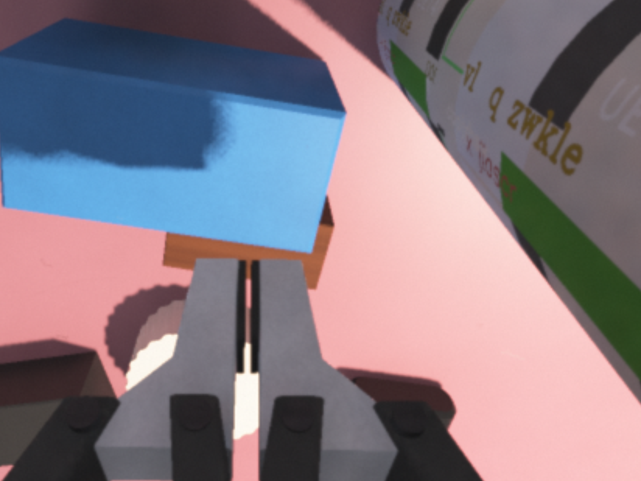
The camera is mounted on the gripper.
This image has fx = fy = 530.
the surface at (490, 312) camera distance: 22.0 centimetres.
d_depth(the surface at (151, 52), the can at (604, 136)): 7.5 centimetres.
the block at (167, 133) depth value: 11.6 centimetres.
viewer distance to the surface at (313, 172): 12.5 centimetres.
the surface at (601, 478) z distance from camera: 28.0 centimetres.
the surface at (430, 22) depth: 10.8 centimetres.
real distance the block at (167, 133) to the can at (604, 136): 8.8 centimetres.
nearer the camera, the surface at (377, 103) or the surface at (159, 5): The surface at (159, 5).
